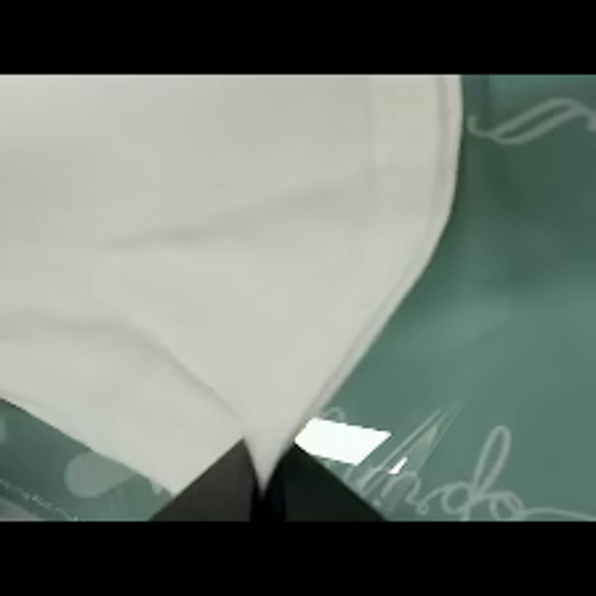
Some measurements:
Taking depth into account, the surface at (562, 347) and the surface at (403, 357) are 5.3 centimeters apart.
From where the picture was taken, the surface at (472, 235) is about 18.2 centimeters away.
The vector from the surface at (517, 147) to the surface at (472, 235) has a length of 2.8 centimeters.
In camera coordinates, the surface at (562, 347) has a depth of 17.8 centimeters.
